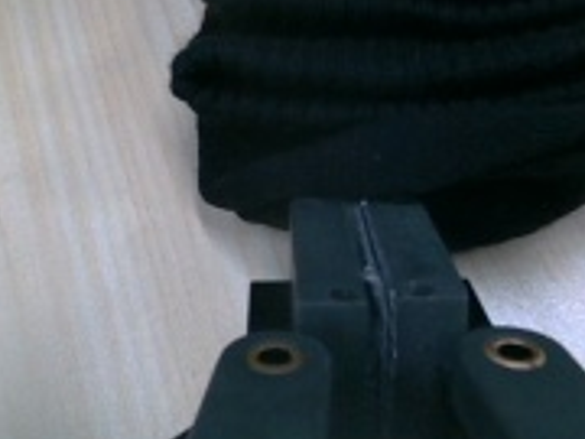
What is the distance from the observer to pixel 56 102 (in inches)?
5.42

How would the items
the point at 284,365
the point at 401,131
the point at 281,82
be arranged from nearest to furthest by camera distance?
the point at 284,365 → the point at 401,131 → the point at 281,82

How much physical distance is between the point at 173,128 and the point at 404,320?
7.3cm

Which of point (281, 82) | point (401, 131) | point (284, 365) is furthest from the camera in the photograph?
point (281, 82)

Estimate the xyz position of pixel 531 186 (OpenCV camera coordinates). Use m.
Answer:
(0.036, -0.005, 0.106)

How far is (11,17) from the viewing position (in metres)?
0.150

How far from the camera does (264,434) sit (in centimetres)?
5.9

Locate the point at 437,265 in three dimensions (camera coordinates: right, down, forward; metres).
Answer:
(0.016, 0.005, 0.076)

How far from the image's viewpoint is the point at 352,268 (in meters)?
0.077

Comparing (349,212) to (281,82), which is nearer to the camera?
(349,212)

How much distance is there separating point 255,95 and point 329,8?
0.018m

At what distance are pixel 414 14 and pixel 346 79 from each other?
0.014 m

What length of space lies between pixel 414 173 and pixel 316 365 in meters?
0.033

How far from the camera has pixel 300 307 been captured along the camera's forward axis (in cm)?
7.3

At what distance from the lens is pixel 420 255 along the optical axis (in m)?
0.078

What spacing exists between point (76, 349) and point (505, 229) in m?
0.071

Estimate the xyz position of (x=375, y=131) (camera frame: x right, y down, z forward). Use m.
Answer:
(0.011, -0.011, 0.092)

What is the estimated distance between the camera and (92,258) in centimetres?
12.2

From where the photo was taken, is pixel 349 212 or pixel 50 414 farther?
pixel 50 414

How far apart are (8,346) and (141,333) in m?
0.023

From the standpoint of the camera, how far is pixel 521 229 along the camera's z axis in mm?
110

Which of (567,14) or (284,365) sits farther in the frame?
(567,14)

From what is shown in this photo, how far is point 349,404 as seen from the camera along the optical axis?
2.91 inches
